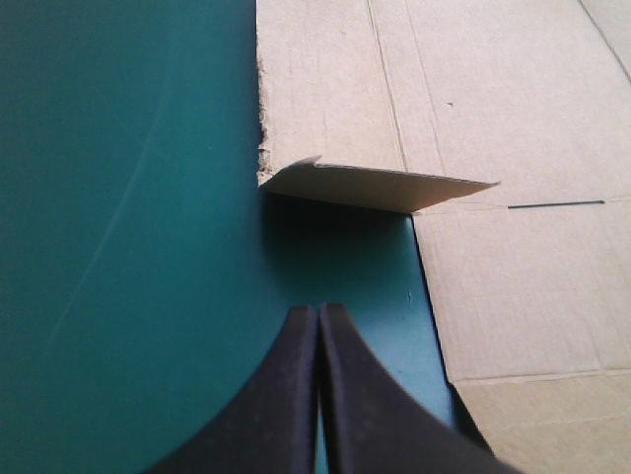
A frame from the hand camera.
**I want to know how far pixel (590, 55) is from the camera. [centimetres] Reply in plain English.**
Measured from the camera, pixel (590, 55) is 37.6 cm away.

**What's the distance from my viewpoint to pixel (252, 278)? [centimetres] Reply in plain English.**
The range from the camera to pixel (252, 278) is 28.1 cm.

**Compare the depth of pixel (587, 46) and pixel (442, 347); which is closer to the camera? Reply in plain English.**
Weighing pixel (587, 46) against pixel (442, 347) for camera distance, the nearer is pixel (442, 347).

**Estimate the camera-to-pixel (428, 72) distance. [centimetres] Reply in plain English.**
Pixel (428, 72) lies at roughly 37.0 cm from the camera.

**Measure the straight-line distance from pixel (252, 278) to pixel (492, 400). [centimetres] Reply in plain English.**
The Euclidean distance from pixel (252, 278) to pixel (492, 400) measures 14.0 cm.

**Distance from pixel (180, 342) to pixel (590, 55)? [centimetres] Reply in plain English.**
The 3D distance between pixel (590, 55) and pixel (180, 342) comes to 35.8 cm.

